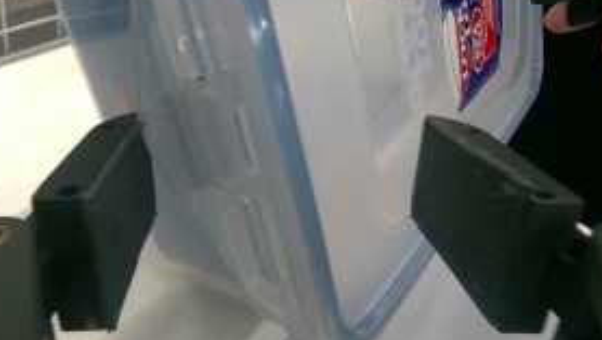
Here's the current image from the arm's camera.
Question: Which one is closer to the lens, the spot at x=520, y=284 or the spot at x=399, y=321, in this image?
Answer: the spot at x=520, y=284

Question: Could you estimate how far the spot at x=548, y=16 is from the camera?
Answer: 9.8 inches

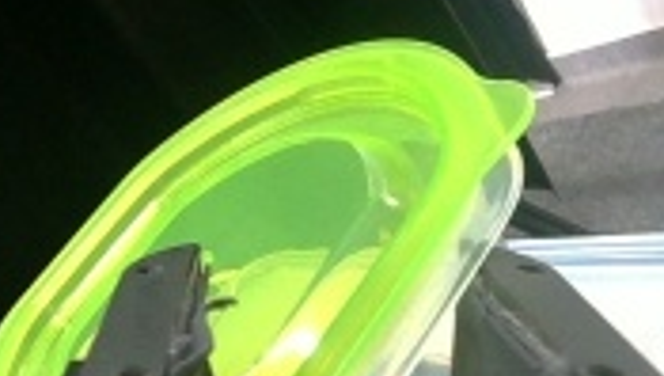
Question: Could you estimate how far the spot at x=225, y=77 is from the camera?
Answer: 57.8 inches

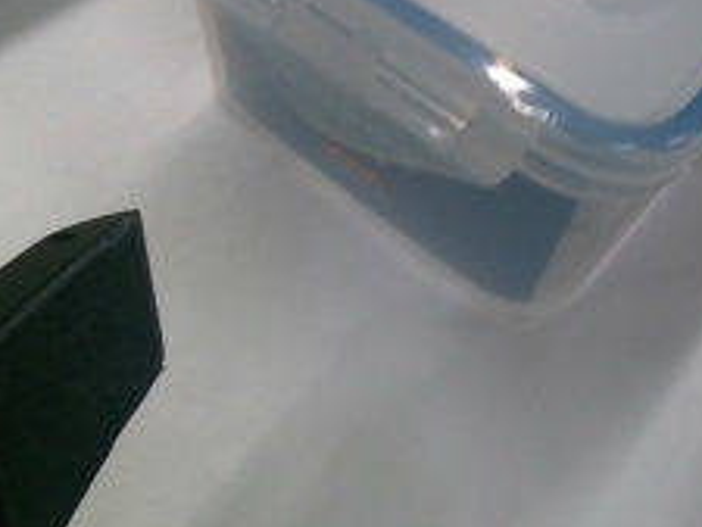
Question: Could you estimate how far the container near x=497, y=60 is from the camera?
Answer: 4.3 inches

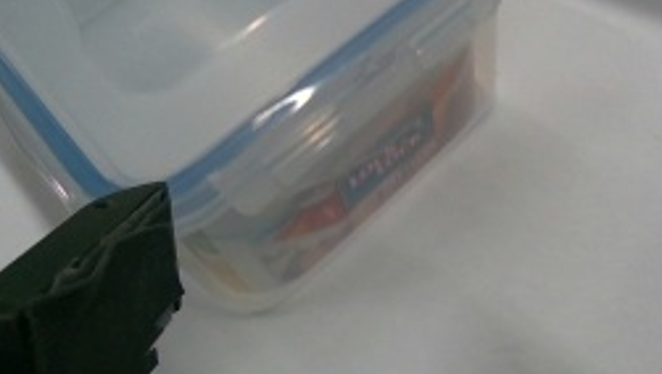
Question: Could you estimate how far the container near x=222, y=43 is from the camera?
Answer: 5.6 inches

